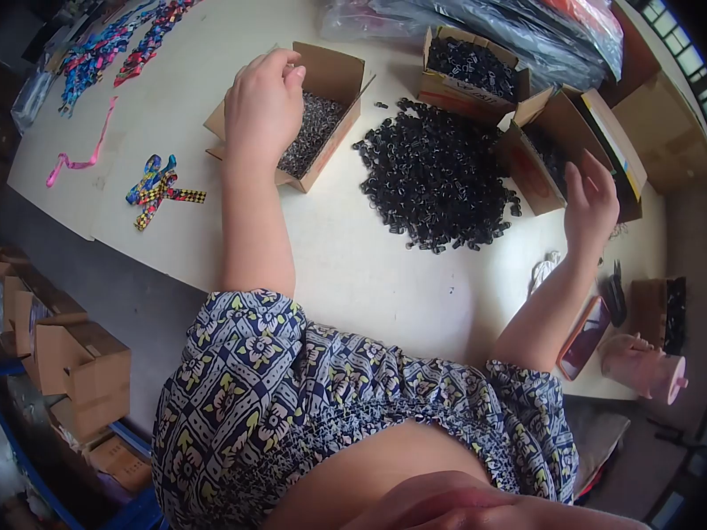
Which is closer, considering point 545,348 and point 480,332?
point 545,348

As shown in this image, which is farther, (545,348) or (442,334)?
(442,334)

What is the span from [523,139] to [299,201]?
0.348 m

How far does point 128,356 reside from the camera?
100.1cm

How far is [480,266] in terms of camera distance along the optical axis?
39.1 cm

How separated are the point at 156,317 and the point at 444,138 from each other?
143.5 cm

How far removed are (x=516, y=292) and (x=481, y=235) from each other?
0.112 metres

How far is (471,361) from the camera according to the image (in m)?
0.380

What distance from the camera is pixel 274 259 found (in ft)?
0.922

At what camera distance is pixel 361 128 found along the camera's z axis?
0.405 meters

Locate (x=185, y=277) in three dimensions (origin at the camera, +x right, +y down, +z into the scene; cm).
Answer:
(-27.8, 2.0, 39.2)

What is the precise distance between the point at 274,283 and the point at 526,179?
403mm

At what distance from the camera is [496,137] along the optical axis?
1.302 feet

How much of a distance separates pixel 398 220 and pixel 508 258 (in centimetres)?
19.4

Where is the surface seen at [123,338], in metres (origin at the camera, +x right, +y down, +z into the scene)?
(-1.356, 0.439, 1.138)

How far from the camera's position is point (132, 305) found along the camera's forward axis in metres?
1.121

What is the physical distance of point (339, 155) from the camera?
15.90 inches

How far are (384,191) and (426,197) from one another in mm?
62

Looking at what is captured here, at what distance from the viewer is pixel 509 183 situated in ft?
1.281

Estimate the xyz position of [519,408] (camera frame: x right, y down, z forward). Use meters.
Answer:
(0.185, 0.156, 0.229)
